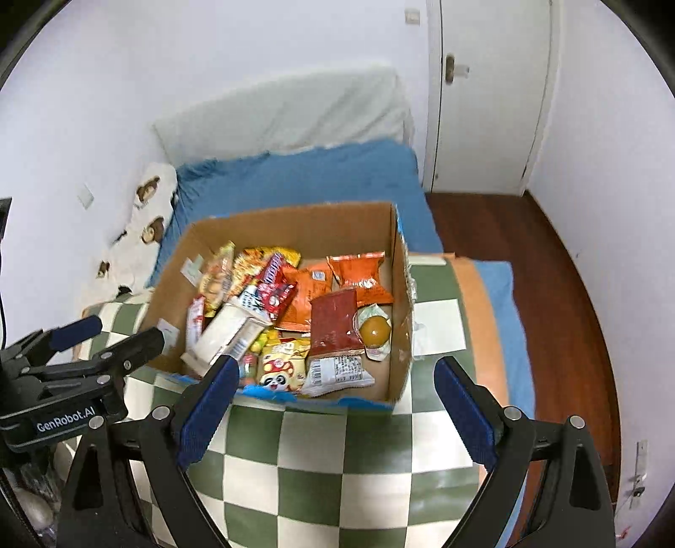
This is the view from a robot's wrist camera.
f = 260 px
what depth is point 192,159 at
Tell me briefly.

It's roughly 138.6 centimetres from the lens.

Give me the depth of point 436,342. Tell me briefly.

The depth is 31.0 centimetres.

Give the depth of point 422,405 relative to the camera. Tell me briefly.

That's 27.4 centimetres.

In three-dimensional space, how far apart are point 480,127 and point 422,405? Tell me briefly.

It comes to 171.3 centimetres.

what depth is point 133,265 at
Tell me briefly.

Point 133,265 sits about 93.1 centimetres away.

Estimate the true distance between point 436,342 and point 228,352. Tell me briefly.

Estimated: 26.0 centimetres.

